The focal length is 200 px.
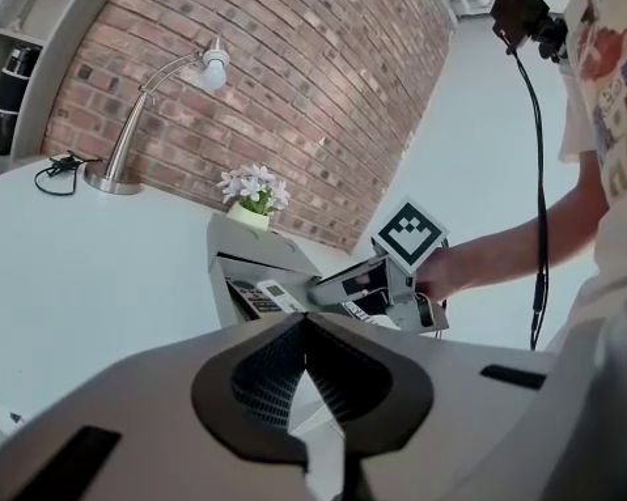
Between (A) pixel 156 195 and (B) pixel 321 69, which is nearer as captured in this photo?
(A) pixel 156 195

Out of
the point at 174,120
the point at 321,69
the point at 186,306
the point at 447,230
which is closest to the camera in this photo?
the point at 447,230

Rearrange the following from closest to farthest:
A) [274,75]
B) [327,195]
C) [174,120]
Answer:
[174,120]
[274,75]
[327,195]

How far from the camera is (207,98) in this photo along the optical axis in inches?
16.56

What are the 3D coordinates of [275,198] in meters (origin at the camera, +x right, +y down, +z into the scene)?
(-0.102, -0.140, 0.510)

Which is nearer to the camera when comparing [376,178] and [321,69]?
[321,69]

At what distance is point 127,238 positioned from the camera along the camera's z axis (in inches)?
9.83

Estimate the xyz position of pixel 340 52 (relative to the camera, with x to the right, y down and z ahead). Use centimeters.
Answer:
(11.8, -73.7, 52.5)

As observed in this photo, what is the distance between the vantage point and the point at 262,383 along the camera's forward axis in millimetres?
76

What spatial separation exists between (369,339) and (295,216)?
0.755 m

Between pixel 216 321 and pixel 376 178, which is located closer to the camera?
pixel 216 321

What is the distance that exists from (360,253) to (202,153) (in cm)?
92.5

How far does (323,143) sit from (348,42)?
434 mm

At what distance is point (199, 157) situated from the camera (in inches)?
19.77

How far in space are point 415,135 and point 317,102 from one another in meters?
0.695

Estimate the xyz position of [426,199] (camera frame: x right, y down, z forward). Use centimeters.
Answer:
(57.7, -24.4, 91.5)

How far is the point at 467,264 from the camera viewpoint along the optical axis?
21.0 cm

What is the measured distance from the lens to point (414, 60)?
2.286ft

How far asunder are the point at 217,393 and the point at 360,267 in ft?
0.708

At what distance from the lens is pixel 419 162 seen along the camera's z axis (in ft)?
3.092

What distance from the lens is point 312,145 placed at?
2.238 ft

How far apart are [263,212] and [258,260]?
24.8 centimetres

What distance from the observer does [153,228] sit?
321 millimetres
